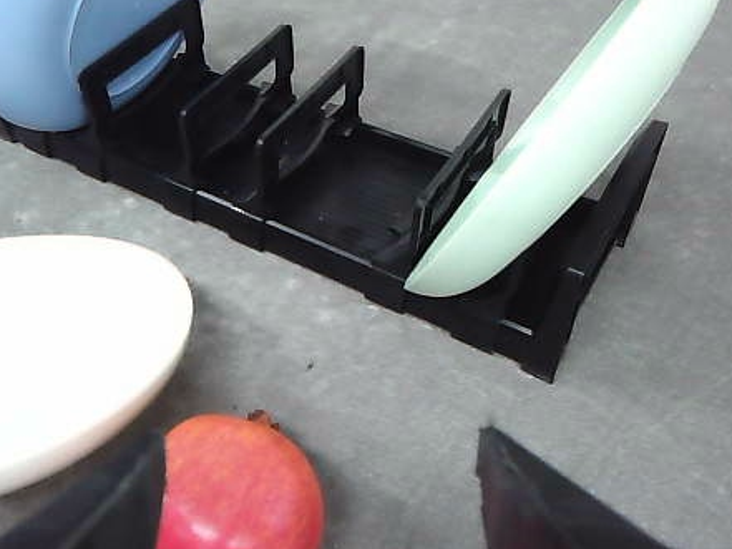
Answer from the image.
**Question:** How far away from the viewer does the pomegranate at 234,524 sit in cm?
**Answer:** 25.5 centimetres

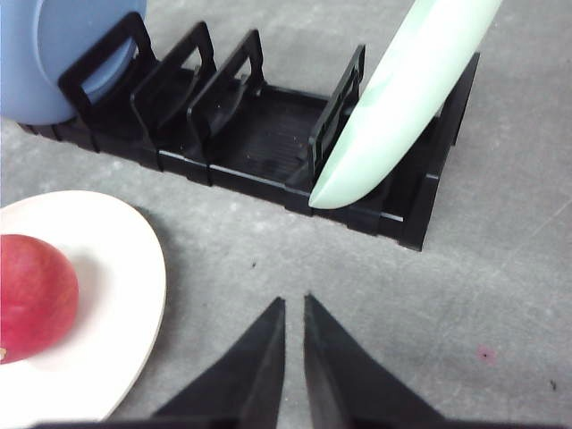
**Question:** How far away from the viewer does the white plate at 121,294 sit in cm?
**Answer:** 29.1 centimetres

